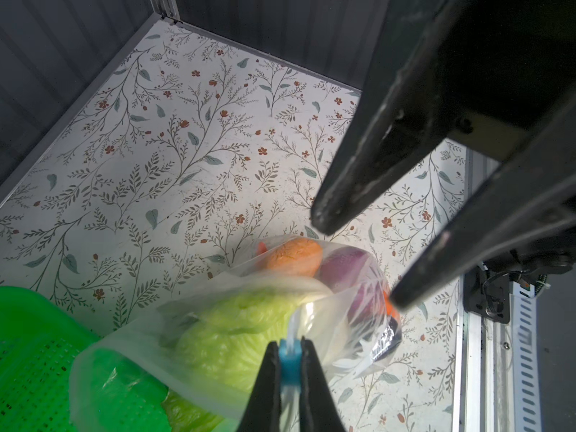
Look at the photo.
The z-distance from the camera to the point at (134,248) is 35.8 cm.
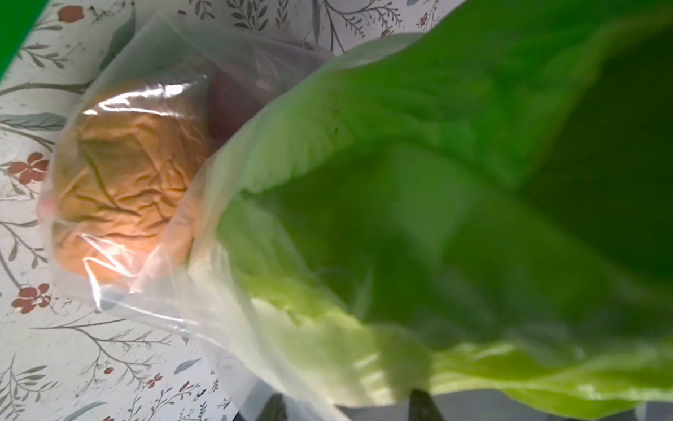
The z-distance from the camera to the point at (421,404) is 8.7 cm.
